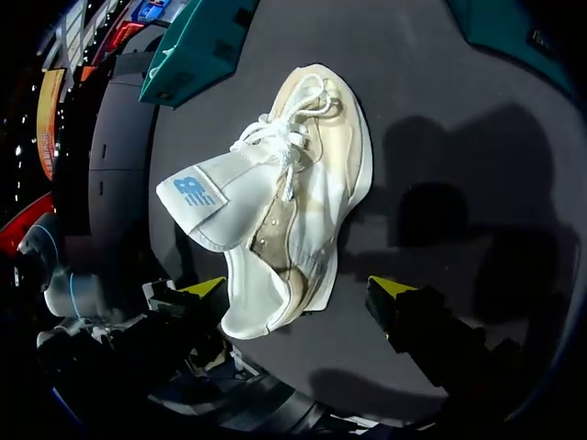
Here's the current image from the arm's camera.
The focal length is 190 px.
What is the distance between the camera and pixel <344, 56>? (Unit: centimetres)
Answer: 18.3 centimetres.
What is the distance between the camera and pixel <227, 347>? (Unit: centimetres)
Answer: 125.2 centimetres.
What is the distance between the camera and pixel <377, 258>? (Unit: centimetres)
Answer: 18.9 centimetres.
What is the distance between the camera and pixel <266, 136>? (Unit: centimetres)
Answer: 13.7 centimetres.
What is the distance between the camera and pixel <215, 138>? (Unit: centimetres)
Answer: 34.1 centimetres.
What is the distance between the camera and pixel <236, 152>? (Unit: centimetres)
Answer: 12.9 centimetres.
